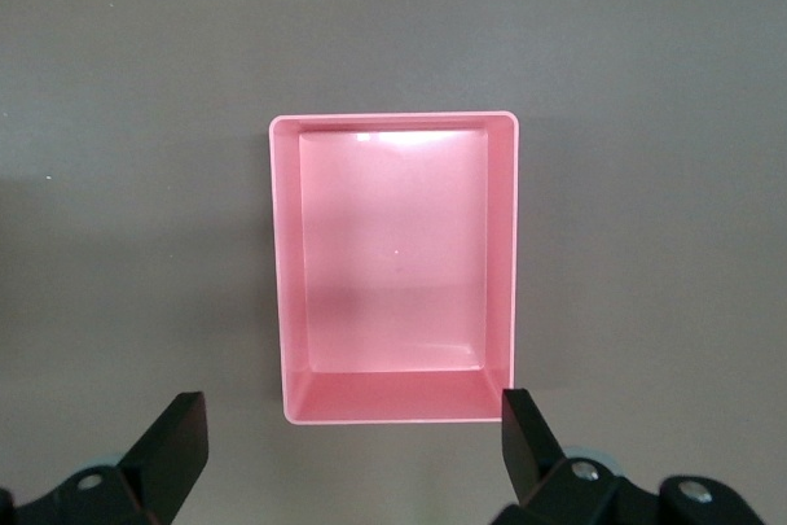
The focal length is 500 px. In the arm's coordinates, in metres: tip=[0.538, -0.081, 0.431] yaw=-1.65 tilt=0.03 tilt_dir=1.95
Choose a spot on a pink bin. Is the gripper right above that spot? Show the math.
Pink bin: pixel (394, 206)
Spot straight below the gripper: (386, 218)
Offset right in the image ≈ 0.009 m
Offset up in the image ≈ 0.014 m
Image right, in the arm's axes = (cos(yaw), sin(yaw)) = (cos(-1.65), sin(-1.65)) = (-0.079, -0.997)
Image up, in the arm's axes = (-sin(yaw), cos(yaw)) = (0.997, -0.079)
Move = offset right × image right + offset up × image up = 0.009 × (-0.079, -0.997) + 0.014 × (0.997, -0.079) = (0.013, -0.010) m
New position = tip + move = (0.538, -0.081) + (0.013, -0.010) = (0.551, -0.091) m
Length of the move = √(0.013² + (-0.010)²) = 0.016 m
Lined up (within 0.02 m)? 0.016 < 0.02, so yes
